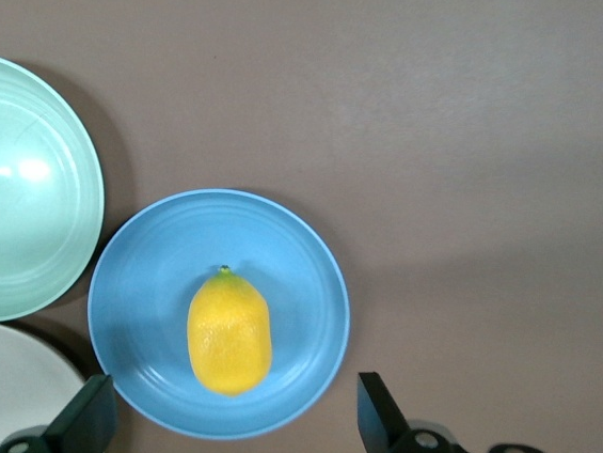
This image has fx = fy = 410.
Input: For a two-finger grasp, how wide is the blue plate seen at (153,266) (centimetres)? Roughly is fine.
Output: It measures about 20 centimetres.
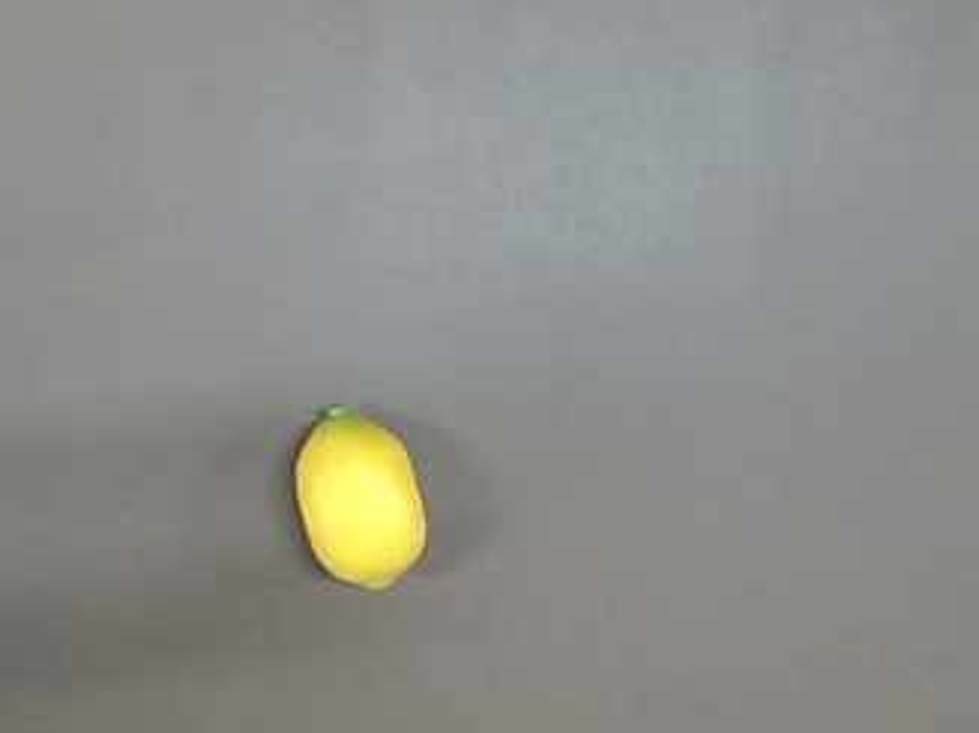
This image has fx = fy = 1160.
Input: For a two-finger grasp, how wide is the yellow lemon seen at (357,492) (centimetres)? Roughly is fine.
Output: It measures about 6 centimetres.
